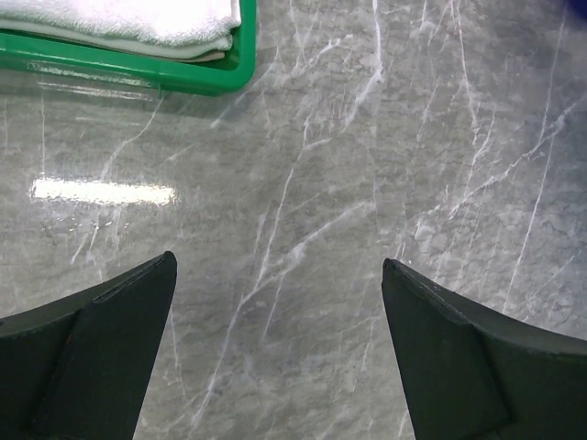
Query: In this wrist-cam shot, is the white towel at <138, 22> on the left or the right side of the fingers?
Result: My answer: left.
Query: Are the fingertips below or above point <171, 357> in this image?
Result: The fingertips appear above point <171, 357> in the image.
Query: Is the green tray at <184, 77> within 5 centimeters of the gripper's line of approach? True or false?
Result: false
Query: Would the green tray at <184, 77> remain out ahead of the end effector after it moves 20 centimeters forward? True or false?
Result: false
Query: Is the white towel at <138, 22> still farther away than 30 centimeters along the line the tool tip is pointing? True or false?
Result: false
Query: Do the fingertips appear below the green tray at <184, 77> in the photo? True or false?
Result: True.
